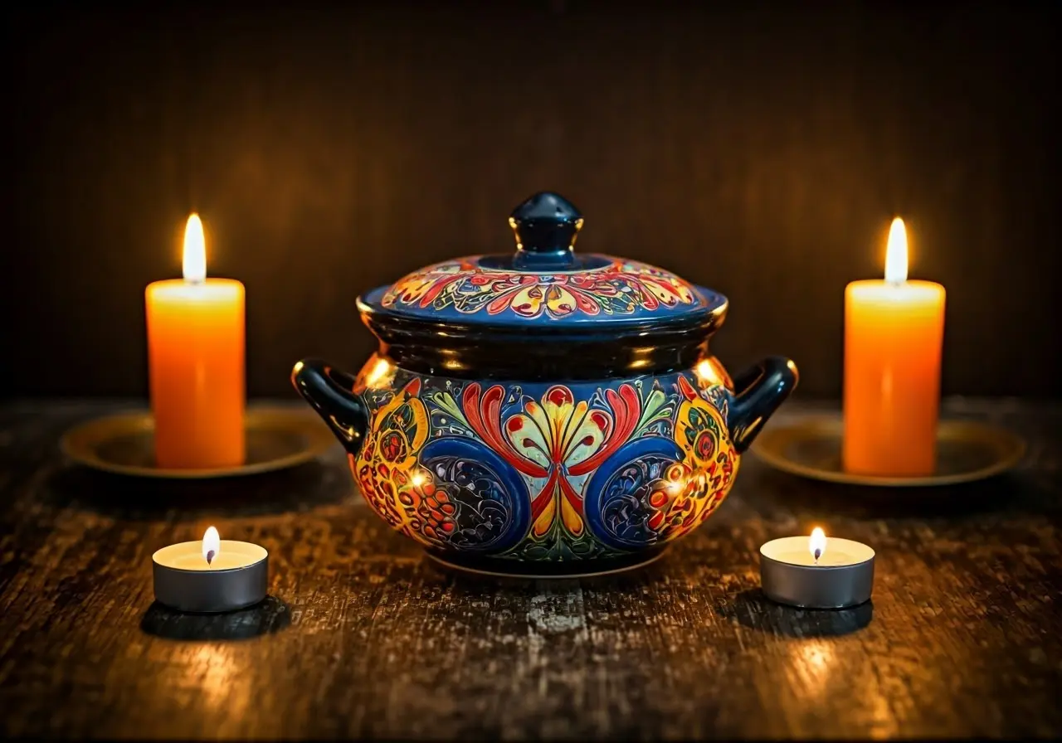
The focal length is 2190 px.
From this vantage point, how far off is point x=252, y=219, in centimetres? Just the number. 105.4
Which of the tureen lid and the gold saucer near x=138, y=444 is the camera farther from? gold saucer
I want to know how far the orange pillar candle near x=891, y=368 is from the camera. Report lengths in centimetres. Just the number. 88.2
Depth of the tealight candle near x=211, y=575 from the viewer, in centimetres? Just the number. 72.8
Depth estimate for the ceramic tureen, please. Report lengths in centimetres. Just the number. 73.1
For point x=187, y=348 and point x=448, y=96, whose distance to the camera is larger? point x=448, y=96
